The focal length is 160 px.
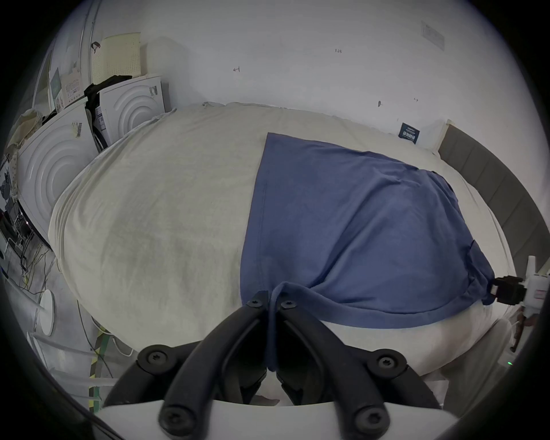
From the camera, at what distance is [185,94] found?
3.000ft

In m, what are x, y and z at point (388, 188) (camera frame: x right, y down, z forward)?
(0.244, -0.070, 0.295)

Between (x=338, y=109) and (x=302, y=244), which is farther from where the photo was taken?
(x=338, y=109)

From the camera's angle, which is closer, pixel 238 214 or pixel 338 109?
pixel 238 214

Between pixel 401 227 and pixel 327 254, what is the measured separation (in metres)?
0.156

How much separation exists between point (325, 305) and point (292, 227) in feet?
0.365

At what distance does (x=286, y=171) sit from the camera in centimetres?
30.4

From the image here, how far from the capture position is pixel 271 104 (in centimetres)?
92.9

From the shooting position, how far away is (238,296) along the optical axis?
15.7 centimetres

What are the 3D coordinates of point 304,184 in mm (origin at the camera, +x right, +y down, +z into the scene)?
(51, -63, 281)

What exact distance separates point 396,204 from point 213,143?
446 millimetres

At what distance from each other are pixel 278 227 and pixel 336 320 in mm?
133

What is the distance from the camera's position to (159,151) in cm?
35.7

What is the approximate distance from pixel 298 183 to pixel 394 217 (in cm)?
18.4

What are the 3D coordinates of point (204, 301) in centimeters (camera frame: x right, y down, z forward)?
(-7.5, 8.5, 14.8)

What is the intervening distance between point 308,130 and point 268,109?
1.317ft

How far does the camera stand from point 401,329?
13.2 centimetres

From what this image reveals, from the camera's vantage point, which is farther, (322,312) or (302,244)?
(302,244)

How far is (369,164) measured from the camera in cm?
35.6

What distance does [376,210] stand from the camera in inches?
9.49

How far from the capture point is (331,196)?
0.859 ft

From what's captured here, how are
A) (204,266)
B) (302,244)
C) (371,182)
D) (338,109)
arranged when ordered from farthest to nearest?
(338,109), (371,182), (302,244), (204,266)

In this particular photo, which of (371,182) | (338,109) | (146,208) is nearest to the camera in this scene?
(146,208)
